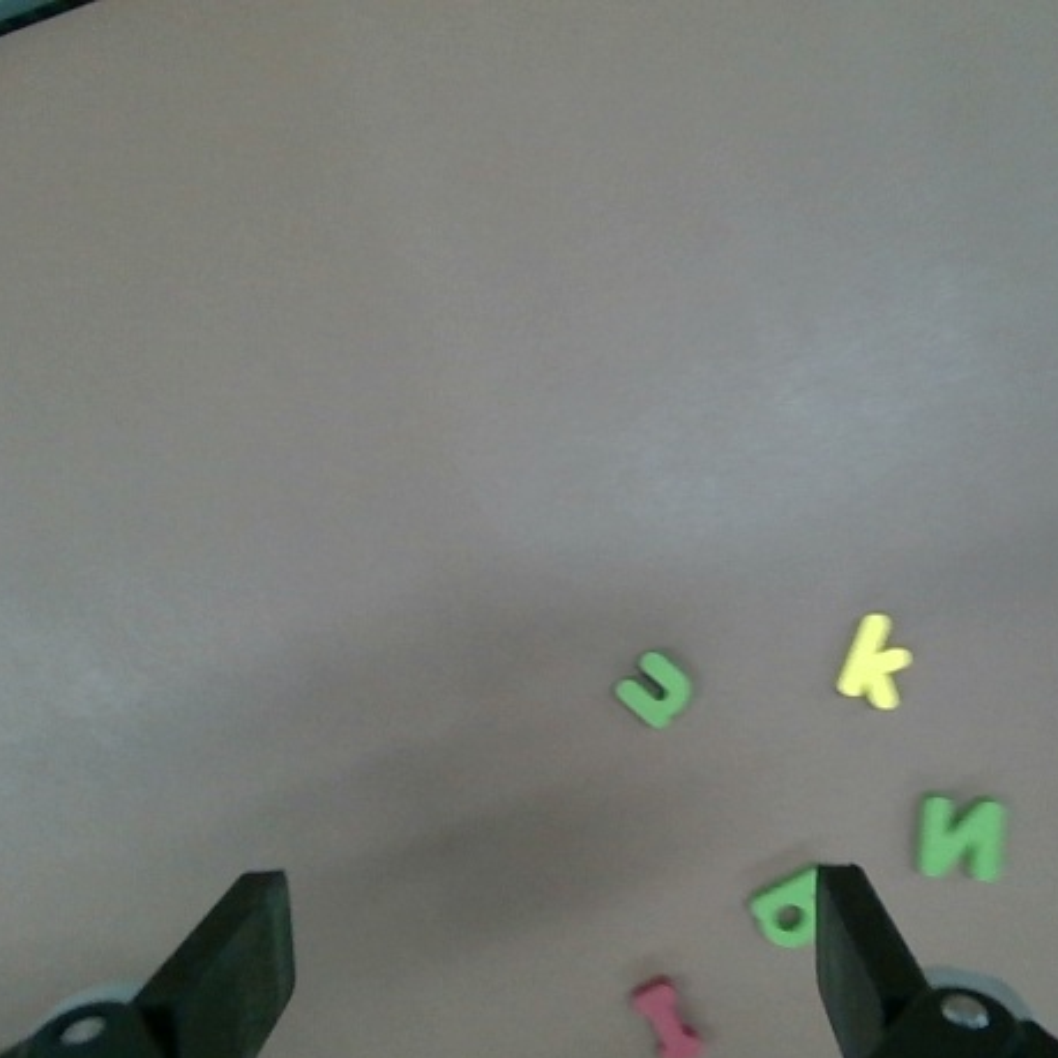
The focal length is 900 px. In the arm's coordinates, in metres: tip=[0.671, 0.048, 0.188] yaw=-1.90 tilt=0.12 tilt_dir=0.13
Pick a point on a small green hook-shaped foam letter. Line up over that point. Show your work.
Small green hook-shaped foam letter: at (662, 701)
Spot straight below the gripper: (607, 701)
Error right in the image ≈ 0.022 m
Error up in the image ≈ 0.000 m
Image right, in the arm's axes = (cos(yaw), sin(yaw)) = (cos(-1.90), sin(-1.90)) = (-0.323, -0.946)
Image up, in the arm's axes = (-sin(yaw), cos(yaw)) = (0.946, -0.323)
Move = error right * image right + error up * image up = 0.022 * (-0.323, -0.946) + 0.000 * (0.946, -0.323) = (-0.007, -0.021) m
New position = tip + move = (0.671, 0.048) + (-0.007, -0.021) = (0.664, 0.027) m
Length of the move = sqrt((-0.007)^2 + (-0.021)^2) = 0.022 m
Lined up before the move (within 0.02 m)? 0.022 >= 0.02, so no
